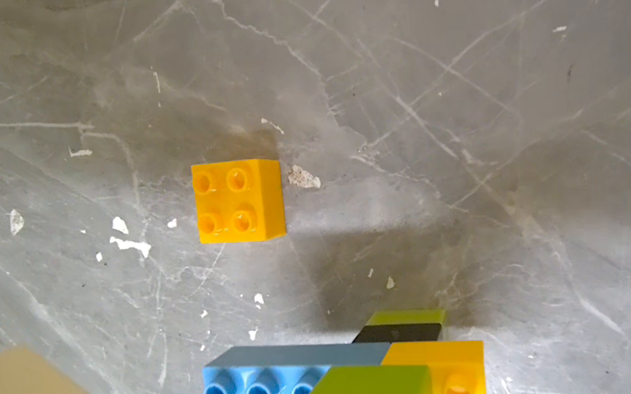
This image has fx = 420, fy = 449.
**Which of the spot at pixel [43, 340] and the spot at pixel [348, 135] is the camera farther from? Tell me briefly.**
The spot at pixel [43, 340] is the farther one.

**Calculate the distance from the spot at pixel [243, 131] to the spot at pixel [43, 340]. Tell me briefly.**
Just about 16.5 centimetres.

**Which one is more in the foreground, the spot at pixel [243, 131] or the spot at pixel [535, 267]? Tell me briefly.**
The spot at pixel [535, 267], I think.

**please estimate depth for the spot at pixel [254, 216]
Tell me briefly.**
It's about 18.1 centimetres away.

**Is the gap between the camera and the spot at pixel [629, 230] smaller than 6 centimetres? Yes or no?**
No.

**Tell me the distance from the viewpoint to the spot at pixel [568, 332]. Tell me briefly.**
It's 15.5 centimetres away.

**How far are the spot at pixel [535, 267] and the spot at pixel [254, 216] from each other? Tell me briefly.**
About 11.7 centimetres, straight-line.

